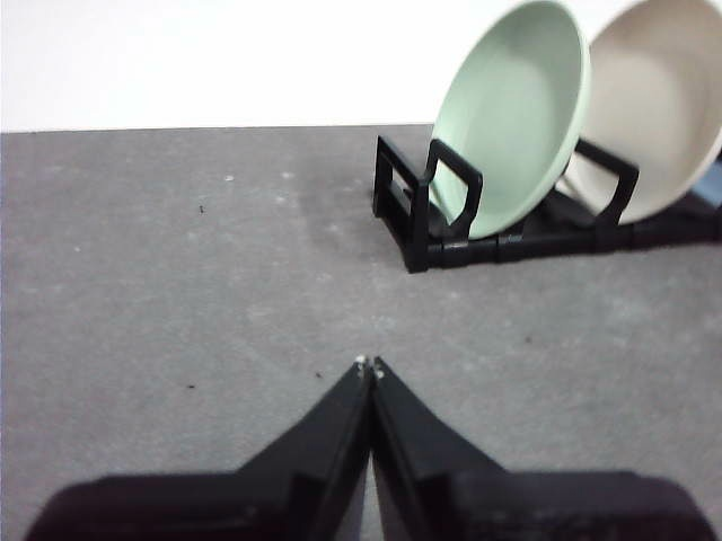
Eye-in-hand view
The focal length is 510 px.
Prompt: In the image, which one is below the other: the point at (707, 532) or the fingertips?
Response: The point at (707, 532) appears below the fingertips in the image.

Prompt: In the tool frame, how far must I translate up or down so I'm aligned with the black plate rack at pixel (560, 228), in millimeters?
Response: It's 59 millimeters down.

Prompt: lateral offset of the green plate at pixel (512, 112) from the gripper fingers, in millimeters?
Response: From here, 127 millimeters to the right.

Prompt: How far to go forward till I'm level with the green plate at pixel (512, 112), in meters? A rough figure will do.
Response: 0.36 meters from the fingertips.

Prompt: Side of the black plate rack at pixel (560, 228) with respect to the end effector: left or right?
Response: Right, no doubt.

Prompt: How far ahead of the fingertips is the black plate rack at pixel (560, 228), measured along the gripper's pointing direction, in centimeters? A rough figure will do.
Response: Around 35 centimeters to go.

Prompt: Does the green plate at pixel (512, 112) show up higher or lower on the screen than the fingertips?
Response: The green plate at pixel (512, 112) is higher in the image.

